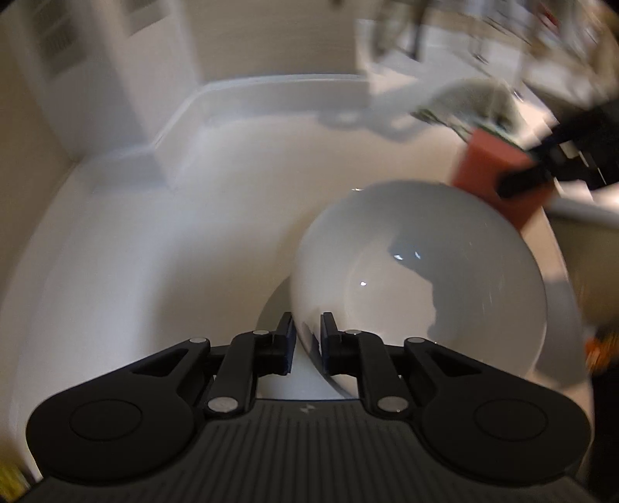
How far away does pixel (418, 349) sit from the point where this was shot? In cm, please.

8.4 centimetres

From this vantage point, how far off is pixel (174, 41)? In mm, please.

242 millimetres

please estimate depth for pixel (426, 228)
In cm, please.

18.2 centimetres

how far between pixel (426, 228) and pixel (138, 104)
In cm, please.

31.4 centimetres

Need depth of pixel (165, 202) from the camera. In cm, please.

28.1 centimetres

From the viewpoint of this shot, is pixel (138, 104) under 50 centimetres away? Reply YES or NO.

YES

